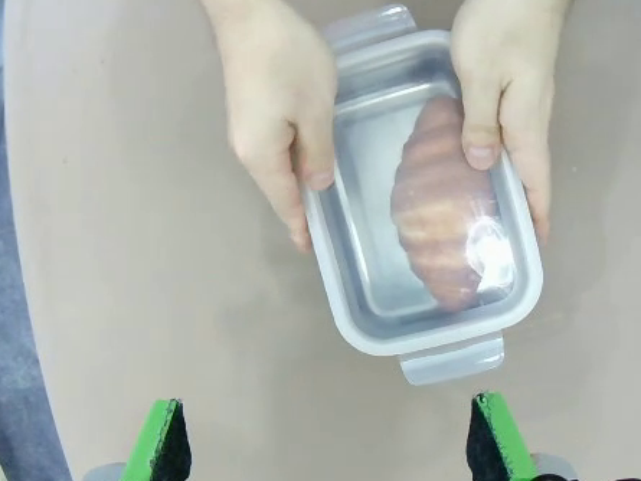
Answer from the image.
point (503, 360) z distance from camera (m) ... 0.365
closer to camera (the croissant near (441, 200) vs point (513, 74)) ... point (513, 74)
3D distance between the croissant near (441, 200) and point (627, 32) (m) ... 0.211
